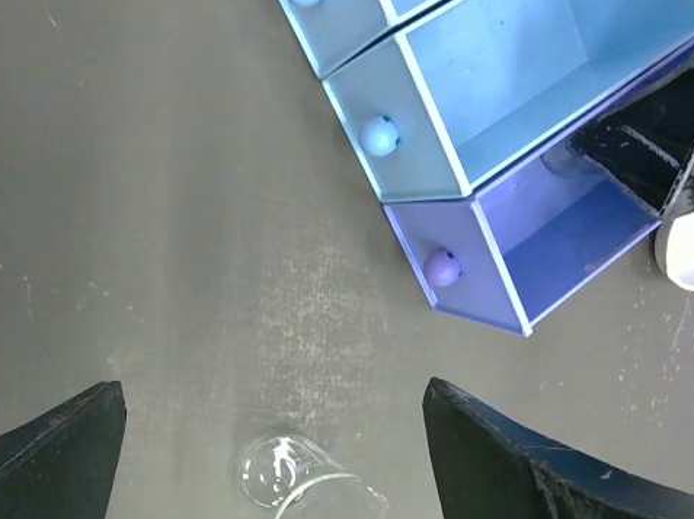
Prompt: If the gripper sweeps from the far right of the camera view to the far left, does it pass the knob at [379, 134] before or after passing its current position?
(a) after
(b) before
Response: (b) before

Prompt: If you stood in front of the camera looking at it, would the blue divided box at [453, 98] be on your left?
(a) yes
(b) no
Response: (a) yes

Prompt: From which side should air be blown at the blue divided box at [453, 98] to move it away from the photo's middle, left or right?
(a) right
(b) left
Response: (b) left

